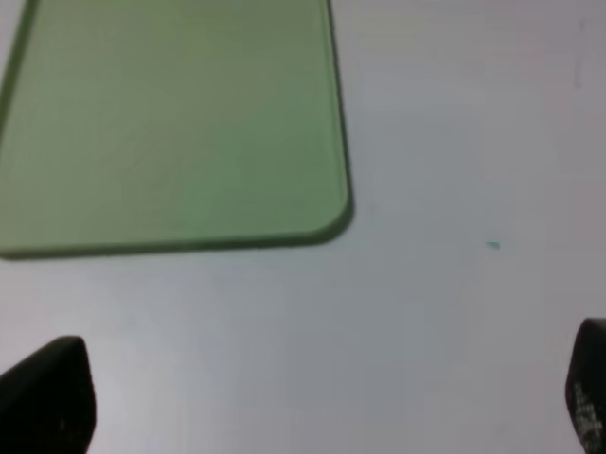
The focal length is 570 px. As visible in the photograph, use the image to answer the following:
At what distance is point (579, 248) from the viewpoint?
0.393m

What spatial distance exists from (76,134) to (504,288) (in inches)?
13.39

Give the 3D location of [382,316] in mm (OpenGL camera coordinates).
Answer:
(51, -59, -371)

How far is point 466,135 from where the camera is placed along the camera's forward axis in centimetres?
44.9

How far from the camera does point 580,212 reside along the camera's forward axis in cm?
40.8

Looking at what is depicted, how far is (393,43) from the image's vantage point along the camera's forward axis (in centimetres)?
51.0

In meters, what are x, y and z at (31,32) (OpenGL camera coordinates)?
(-0.245, 0.175, -0.526)

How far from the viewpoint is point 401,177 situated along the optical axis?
43.0cm

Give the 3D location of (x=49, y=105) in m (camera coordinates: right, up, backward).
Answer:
(-0.207, 0.098, -0.477)

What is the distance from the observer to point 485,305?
37.3 cm

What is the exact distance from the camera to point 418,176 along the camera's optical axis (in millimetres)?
430

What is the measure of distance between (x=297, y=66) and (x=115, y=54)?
16.1cm

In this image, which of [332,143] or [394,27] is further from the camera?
[394,27]

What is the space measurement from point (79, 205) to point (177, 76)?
144 mm

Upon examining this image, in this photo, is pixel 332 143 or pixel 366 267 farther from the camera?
pixel 332 143

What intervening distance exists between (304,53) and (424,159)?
0.149 m

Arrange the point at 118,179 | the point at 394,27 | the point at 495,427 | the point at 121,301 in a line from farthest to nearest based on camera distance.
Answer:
the point at 394,27, the point at 118,179, the point at 121,301, the point at 495,427

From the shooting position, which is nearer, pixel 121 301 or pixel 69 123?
pixel 121 301

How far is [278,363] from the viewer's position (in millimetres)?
355

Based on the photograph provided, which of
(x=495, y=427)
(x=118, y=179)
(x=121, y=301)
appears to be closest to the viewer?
(x=495, y=427)

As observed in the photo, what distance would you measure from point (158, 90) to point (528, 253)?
1.039 feet

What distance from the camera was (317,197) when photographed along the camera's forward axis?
0.420m

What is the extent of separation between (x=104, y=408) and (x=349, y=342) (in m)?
0.152
